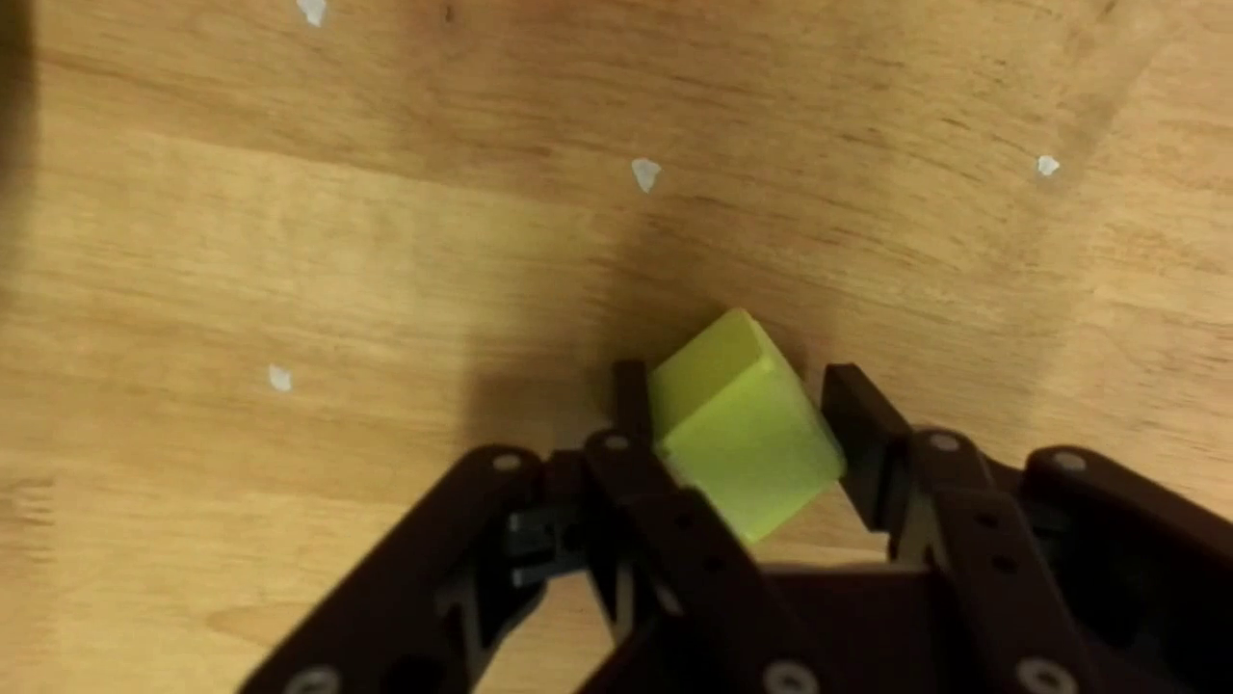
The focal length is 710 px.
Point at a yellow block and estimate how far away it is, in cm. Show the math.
Position in the image: (751, 443)
Endpoints: (679, 349), (798, 511)
Size in the image = √((798 - 679)² + (511 - 349)²) = 201 px
Actual size ≈ 4.4 cm
Depth = focal length · actual size / size in the image = 710 · 4.4 / 201 = 15.5 cm
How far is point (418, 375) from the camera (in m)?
0.16
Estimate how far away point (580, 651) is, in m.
0.19
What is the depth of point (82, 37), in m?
0.13
